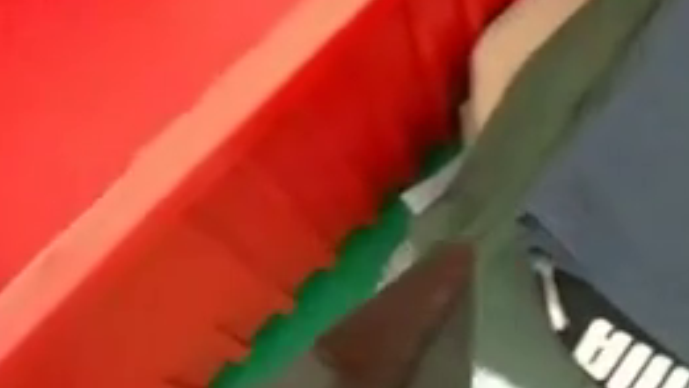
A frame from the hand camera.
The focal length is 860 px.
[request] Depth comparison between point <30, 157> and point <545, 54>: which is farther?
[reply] I think point <30, 157>.
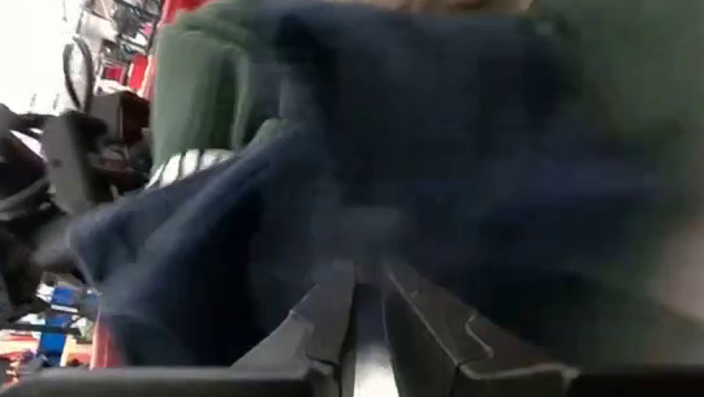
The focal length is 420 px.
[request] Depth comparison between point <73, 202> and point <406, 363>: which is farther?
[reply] I think point <73, 202>.
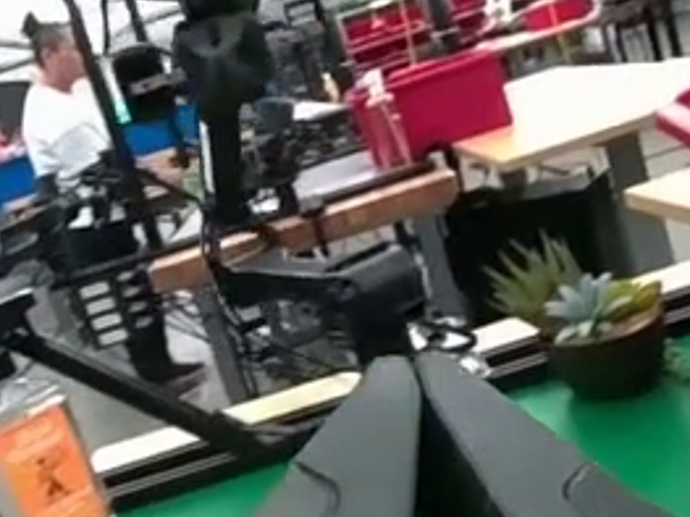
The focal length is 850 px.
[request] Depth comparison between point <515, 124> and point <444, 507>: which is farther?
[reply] I think point <515, 124>.
